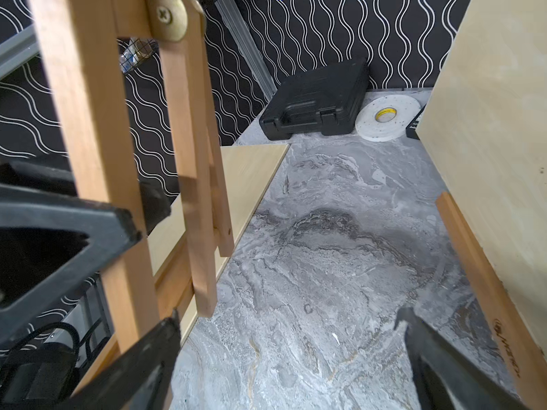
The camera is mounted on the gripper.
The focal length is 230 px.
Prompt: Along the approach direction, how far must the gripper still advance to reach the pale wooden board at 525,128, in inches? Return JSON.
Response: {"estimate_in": 4.8}

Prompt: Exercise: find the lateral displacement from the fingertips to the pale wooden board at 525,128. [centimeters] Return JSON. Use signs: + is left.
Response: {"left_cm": -18.1}

